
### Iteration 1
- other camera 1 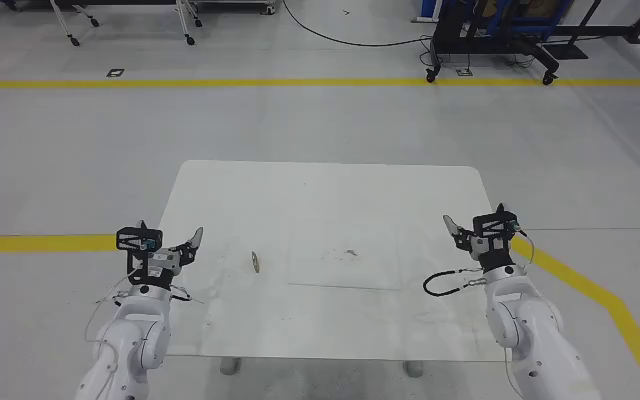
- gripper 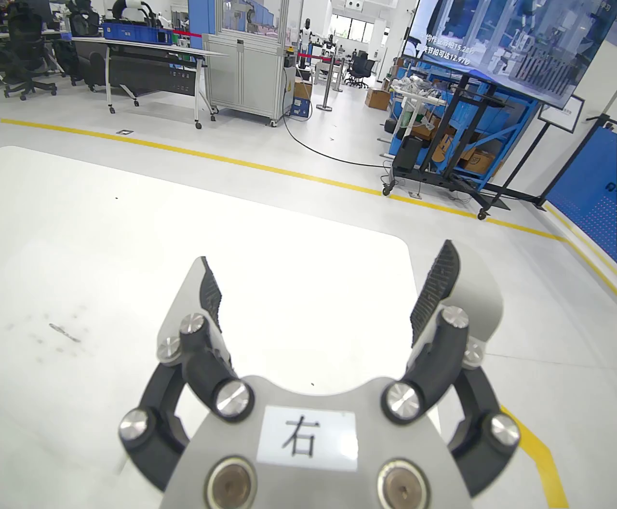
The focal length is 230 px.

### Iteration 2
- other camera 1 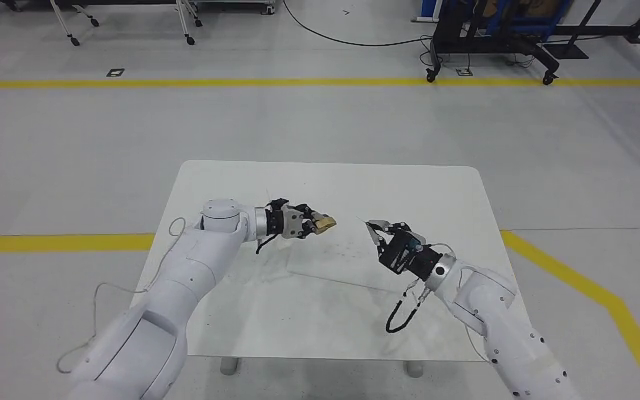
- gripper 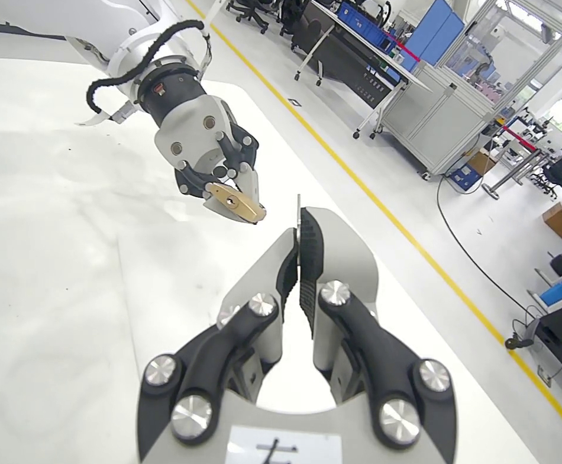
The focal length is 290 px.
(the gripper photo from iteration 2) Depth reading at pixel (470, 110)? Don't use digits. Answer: Two hundred fifty-three centimetres.
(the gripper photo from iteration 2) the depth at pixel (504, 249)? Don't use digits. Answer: Two hundred seventy-one centimetres.
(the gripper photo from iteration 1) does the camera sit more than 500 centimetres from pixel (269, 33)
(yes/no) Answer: No.
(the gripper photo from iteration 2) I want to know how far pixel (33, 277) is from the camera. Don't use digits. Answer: Twenty-seven centimetres.
